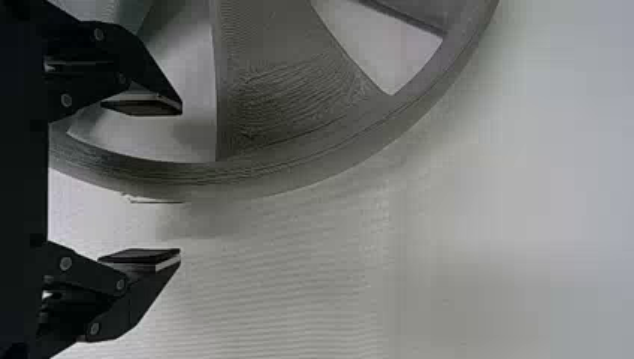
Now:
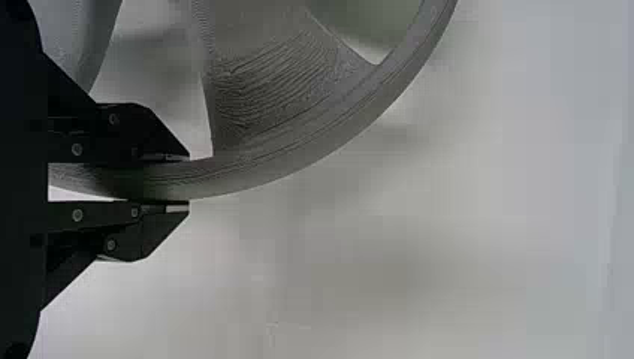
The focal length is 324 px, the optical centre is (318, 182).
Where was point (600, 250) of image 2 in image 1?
out of view
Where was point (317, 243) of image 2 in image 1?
[430, 329]
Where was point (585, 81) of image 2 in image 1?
out of view
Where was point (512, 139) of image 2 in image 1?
out of view
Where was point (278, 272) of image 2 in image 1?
out of view
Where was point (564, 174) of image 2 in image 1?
out of view
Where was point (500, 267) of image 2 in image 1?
out of view
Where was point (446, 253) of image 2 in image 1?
[618, 340]
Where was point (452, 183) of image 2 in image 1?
[610, 237]
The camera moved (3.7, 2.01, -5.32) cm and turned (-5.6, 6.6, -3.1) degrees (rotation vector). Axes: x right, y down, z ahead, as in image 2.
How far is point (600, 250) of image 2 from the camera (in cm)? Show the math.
In image 1: out of view, so can't triangulate
Depth by eye ~ 27.2 cm
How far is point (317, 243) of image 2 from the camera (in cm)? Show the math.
In image 1: (430, 329)
Lens distortion: small
Corrected for the turn = (430, 329) rotated by (5.6, -6.6, 3.1) degrees = (380, 293)
Parallax in x = 380 - 317 = 63 px
Pixels from centre = 380 - 318 = 62 px
Depth = (focal length * move right - pixels from centre * move ahead) / parallax = (324 * 3.7 - 62 * (-5.32)) / 63 = (1198.8 - (-329.84)) / 63 = 1528.64 / 63 = 24.3 cm
